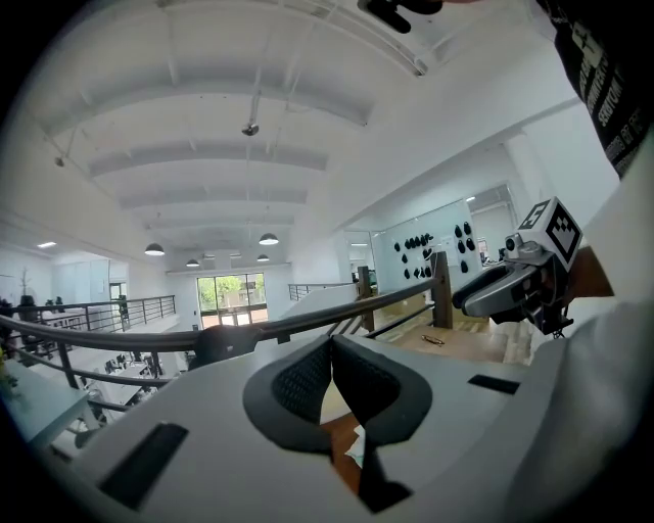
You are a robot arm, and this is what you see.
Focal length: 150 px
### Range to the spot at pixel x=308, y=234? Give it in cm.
450.0 cm

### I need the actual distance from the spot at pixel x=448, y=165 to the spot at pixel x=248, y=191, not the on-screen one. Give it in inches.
162.6 in

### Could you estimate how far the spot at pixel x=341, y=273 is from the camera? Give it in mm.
3622 mm

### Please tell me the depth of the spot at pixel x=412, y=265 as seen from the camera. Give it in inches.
143.1 in

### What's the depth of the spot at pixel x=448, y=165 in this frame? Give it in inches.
50.9 in

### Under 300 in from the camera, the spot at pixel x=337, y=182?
yes

